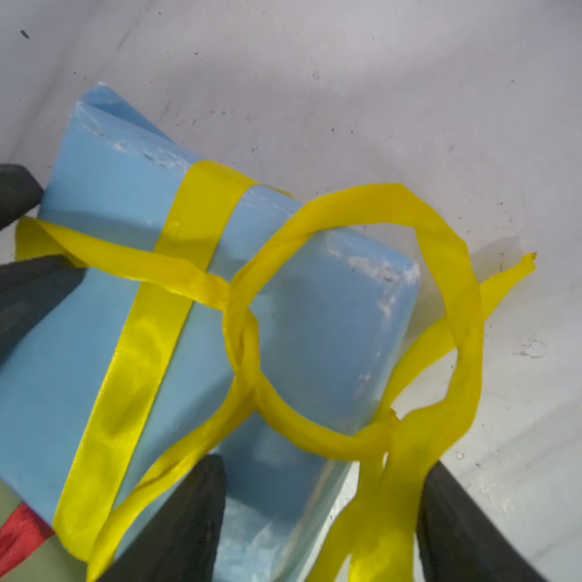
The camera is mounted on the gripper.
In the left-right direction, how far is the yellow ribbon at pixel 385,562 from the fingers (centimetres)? right 1.7 cm
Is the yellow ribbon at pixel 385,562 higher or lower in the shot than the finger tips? lower
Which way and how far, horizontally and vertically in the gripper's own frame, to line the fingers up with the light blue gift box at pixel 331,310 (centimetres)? right 0.4 cm, up 4.2 cm
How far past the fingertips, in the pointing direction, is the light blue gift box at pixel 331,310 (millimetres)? roughly 14 mm
